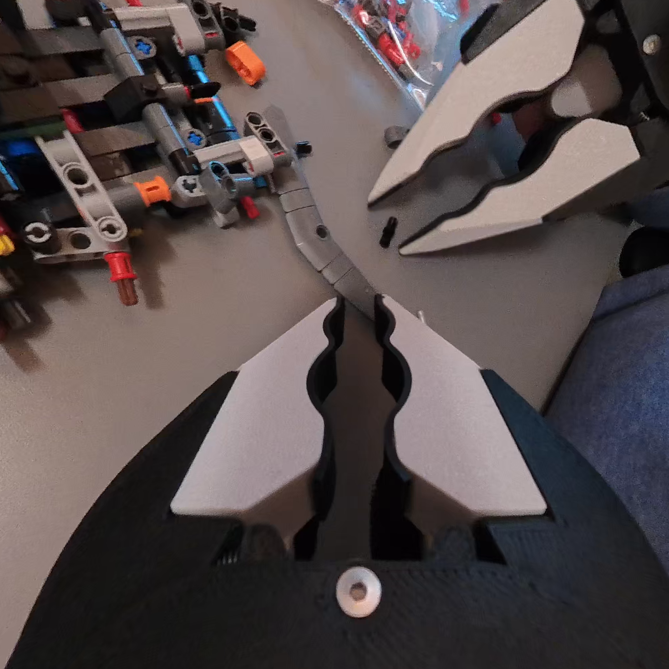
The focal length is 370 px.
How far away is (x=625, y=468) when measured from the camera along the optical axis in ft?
0.491

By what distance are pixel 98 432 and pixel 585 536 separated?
0.133m

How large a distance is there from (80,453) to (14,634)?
1.89 inches

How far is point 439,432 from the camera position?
76 millimetres

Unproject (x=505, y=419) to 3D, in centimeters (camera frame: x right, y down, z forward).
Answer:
(3.8, 1.9, 7.7)

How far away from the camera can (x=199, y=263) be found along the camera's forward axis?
0.472ft

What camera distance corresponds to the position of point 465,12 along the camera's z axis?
9.35 inches

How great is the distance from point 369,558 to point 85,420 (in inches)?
4.72

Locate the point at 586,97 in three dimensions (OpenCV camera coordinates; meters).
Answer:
(0.111, -0.103, 0.153)

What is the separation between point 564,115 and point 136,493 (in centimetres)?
21.4

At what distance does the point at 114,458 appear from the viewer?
12.3 cm

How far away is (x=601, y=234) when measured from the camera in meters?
0.282

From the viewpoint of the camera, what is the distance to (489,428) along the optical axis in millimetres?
76

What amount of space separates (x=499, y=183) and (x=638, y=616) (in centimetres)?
15.3

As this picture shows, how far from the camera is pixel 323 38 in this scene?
186mm

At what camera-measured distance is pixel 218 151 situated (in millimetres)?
133

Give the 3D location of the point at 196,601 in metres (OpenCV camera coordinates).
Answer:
(-0.018, 0.035, 0.049)

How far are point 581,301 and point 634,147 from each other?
0.140m
